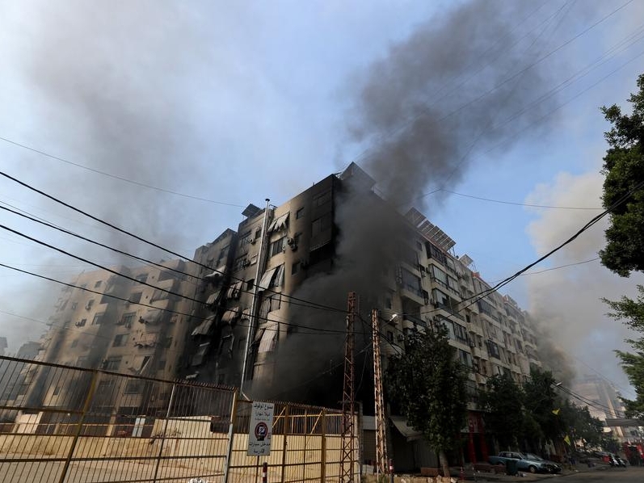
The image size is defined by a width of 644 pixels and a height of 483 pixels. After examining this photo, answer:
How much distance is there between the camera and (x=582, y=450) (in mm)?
59460

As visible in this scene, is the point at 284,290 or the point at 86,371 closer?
the point at 86,371

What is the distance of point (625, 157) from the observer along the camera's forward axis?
11120 mm

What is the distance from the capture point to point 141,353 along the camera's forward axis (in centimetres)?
3937

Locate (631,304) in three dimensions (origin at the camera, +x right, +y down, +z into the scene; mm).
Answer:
(11588, 2355, 12215)

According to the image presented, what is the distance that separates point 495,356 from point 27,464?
4241cm

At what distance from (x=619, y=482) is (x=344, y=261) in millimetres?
19930

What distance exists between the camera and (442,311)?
113ft

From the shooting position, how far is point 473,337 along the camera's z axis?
37.6 metres

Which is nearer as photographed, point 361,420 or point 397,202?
point 361,420

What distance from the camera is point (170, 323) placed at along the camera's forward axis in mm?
40627

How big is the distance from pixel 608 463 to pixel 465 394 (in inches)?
1399

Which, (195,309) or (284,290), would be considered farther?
(195,309)

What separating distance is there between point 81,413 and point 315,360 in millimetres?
17494

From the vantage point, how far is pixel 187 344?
36.9 m

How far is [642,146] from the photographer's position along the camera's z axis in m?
11.2

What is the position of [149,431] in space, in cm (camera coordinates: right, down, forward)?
(-573, 633, 1136)

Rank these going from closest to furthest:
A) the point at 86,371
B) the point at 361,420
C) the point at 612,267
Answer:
the point at 86,371 < the point at 612,267 < the point at 361,420

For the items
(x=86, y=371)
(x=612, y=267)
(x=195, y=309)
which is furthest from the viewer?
(x=195, y=309)

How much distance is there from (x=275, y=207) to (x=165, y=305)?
2052 centimetres

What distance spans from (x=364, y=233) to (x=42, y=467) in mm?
22217

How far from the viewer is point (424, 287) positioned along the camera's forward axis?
33614 mm

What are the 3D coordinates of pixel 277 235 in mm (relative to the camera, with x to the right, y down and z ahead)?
(-4327, -564, 33221)
